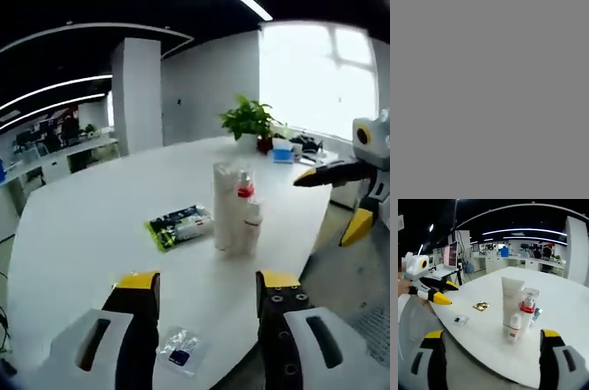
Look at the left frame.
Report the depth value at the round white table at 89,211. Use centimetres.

approximately 47.9 centimetres

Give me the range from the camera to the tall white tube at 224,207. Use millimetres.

approximately 249 millimetres

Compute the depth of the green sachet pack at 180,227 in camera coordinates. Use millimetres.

approximately 354 millimetres

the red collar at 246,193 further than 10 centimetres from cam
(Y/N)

Y

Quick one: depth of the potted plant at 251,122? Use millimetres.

approximately 907 millimetres

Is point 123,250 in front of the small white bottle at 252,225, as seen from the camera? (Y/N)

N

